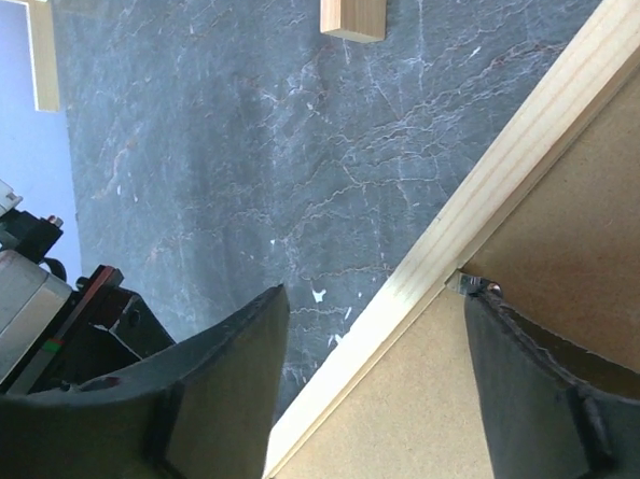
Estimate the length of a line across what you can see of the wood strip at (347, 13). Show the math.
Physical size ≈ 2.5 cm
Endpoints: (320, 13), (385, 13)
Size in the image = 385 - 320 = 65 px
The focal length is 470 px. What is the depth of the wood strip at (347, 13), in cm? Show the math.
Depth = focal length * physical size / size in the image = 470 * 2.5 / 65 = 18.1 cm
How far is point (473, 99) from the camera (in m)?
0.16
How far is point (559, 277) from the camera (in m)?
0.14
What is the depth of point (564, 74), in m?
0.13
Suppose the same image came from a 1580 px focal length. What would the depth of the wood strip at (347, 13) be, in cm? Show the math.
Depth = focal length * physical size / size in the image = 1580 * 2.5 / 65 = 60.8 cm
